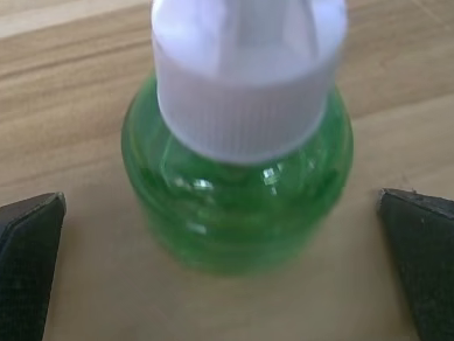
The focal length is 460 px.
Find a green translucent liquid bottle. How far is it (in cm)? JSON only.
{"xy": [204, 221], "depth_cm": 8.2}
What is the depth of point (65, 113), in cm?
12.1
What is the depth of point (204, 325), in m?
0.09
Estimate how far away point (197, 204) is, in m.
0.08
